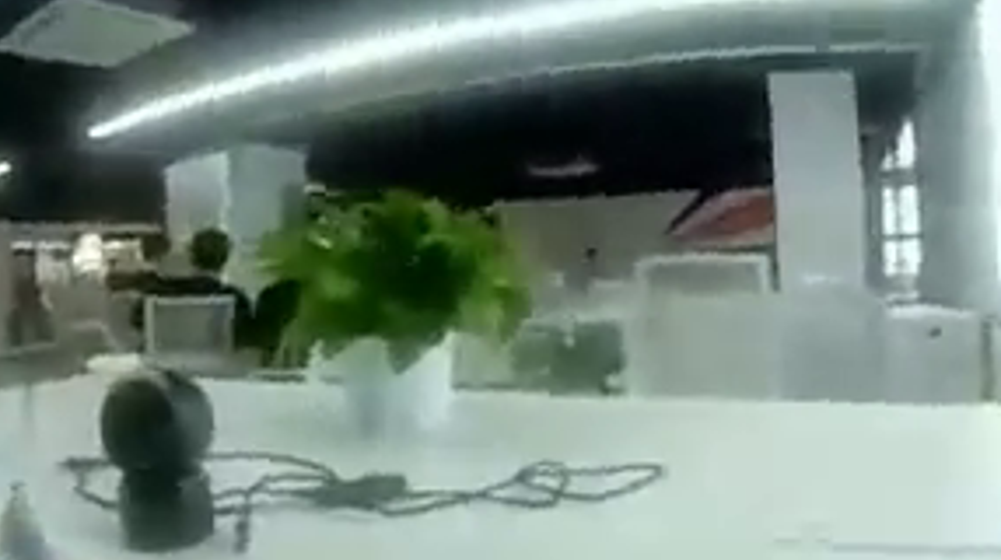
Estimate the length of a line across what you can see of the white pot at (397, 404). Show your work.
Physical size ~ 14.0 cm
Opposite edges: (345, 388), (454, 384)
Size in the image = sqrt((454 - 345)**2 + (388 - 384)**2) = 109 px
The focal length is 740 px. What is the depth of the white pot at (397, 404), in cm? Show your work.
Distance from the camera = focal length * physical size / size in the image = 740 * 14.0 / 109 = 95.0 cm
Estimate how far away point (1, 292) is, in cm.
422.8
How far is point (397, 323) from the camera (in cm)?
86.0
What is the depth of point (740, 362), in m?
1.745
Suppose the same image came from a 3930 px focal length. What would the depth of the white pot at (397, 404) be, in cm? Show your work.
Distance from the camera = focal length * physical size / size in the image = 3930 * 14.0 / 109 = 504.8 cm
